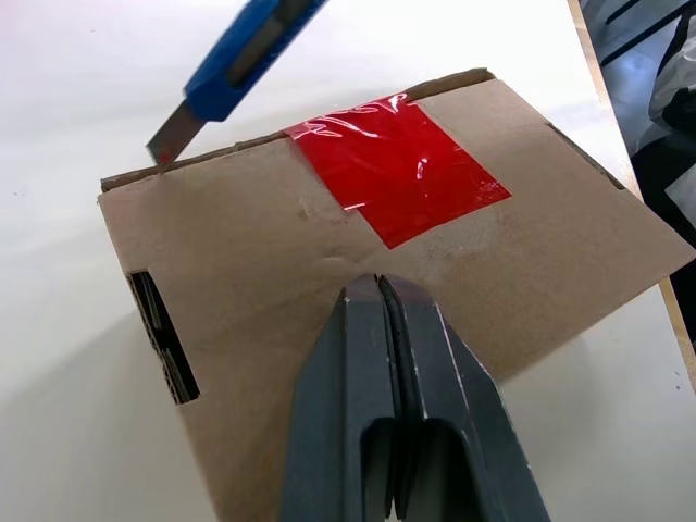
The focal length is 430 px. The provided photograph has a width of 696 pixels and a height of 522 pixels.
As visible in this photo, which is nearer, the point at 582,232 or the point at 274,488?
the point at 274,488

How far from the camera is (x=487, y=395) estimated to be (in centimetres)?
6.2

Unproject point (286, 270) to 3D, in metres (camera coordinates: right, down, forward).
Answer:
(-0.014, 0.002, 0.102)

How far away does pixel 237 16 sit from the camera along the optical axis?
91 mm

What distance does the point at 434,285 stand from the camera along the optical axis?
0.335ft

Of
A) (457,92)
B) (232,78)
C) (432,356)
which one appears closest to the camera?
(432,356)

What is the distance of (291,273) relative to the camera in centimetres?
10.2

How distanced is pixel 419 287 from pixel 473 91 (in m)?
0.088

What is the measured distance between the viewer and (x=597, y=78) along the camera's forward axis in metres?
0.280

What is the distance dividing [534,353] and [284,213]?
0.069m

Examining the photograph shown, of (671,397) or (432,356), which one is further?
(671,397)

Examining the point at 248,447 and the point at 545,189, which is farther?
the point at 545,189

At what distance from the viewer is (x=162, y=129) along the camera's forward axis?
0.113 meters

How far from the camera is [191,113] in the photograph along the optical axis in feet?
0.355

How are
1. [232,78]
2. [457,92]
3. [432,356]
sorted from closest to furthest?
[432,356] → [232,78] → [457,92]

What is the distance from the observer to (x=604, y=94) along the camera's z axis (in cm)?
27.2

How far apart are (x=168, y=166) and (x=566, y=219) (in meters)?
0.112

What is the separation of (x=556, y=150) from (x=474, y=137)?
0.027m

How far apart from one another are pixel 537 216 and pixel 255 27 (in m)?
0.087

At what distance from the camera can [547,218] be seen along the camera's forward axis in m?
0.120

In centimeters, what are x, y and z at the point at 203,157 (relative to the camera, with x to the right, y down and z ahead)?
(-4.0, -3.0, 12.1)

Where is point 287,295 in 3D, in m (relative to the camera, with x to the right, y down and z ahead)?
(-0.014, 0.008, 0.098)

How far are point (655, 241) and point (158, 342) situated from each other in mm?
130
